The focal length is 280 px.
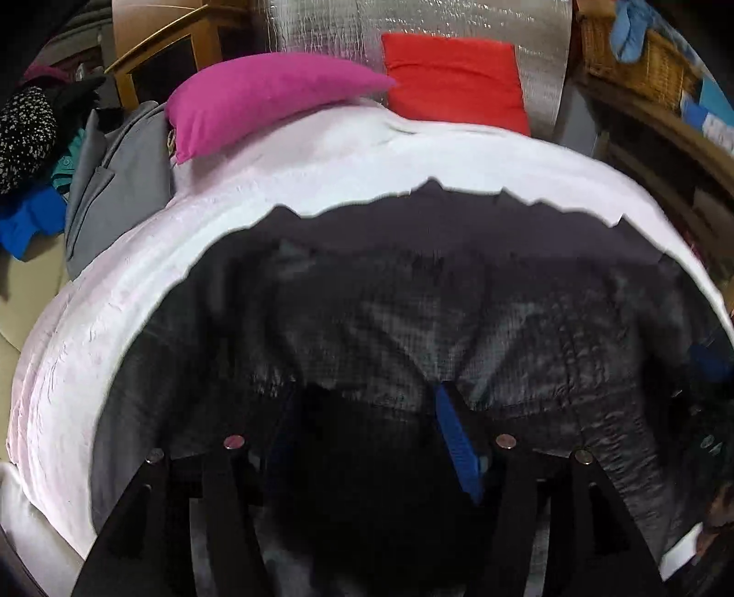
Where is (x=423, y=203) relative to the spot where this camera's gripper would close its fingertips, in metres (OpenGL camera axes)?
(0.055, 0.143, -0.122)

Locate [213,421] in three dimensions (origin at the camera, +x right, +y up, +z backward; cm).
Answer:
(-7.4, -5.1, -11.6)

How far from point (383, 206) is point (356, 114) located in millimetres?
328

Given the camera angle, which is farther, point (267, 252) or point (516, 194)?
point (516, 194)

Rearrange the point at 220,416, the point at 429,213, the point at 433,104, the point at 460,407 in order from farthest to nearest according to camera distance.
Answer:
the point at 433,104 → the point at 429,213 → the point at 220,416 → the point at 460,407

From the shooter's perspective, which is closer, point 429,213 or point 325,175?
point 429,213

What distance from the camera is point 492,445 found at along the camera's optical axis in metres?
0.068

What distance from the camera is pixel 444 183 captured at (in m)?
0.325

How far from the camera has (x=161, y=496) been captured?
0.044m

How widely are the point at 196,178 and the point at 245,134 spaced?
0.421 ft

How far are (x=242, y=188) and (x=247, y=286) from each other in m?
0.272

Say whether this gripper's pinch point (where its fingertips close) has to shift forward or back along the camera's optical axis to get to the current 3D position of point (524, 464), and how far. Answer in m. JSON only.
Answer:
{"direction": "back", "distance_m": 0.072}

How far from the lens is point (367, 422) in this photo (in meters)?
0.115

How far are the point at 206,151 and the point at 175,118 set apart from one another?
0.399 feet

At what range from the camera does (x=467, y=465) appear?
68mm

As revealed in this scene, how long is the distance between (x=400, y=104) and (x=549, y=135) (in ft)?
1.960

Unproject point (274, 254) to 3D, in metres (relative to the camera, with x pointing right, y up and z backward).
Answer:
(-0.066, 0.044, -0.192)

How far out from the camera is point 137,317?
21.2cm

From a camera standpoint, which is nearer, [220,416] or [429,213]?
[220,416]

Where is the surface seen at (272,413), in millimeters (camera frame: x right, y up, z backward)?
(-30, -31, -84)

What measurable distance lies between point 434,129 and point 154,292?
556mm

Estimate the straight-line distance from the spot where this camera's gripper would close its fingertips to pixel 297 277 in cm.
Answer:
8.8

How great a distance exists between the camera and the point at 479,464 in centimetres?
6.3

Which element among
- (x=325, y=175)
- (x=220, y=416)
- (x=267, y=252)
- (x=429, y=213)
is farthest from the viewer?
(x=325, y=175)

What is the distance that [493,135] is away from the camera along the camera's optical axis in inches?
18.12

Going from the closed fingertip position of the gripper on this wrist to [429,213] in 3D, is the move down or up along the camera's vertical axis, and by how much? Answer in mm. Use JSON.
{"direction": "up", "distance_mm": 128}

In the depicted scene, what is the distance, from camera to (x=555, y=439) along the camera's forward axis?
0.095 meters
